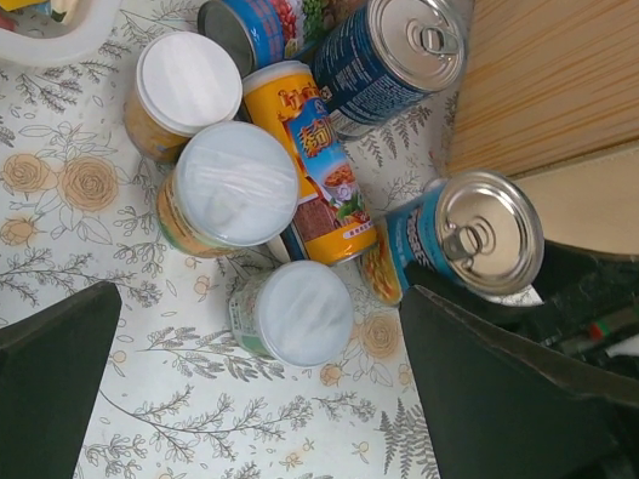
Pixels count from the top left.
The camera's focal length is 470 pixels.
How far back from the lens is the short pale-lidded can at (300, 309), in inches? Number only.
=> 11.7
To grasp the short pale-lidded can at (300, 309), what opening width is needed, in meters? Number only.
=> 0.087
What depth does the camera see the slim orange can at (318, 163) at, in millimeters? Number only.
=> 325
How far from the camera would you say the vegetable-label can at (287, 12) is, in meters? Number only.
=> 0.331
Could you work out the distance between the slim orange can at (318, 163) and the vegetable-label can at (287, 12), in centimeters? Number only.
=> 11.0
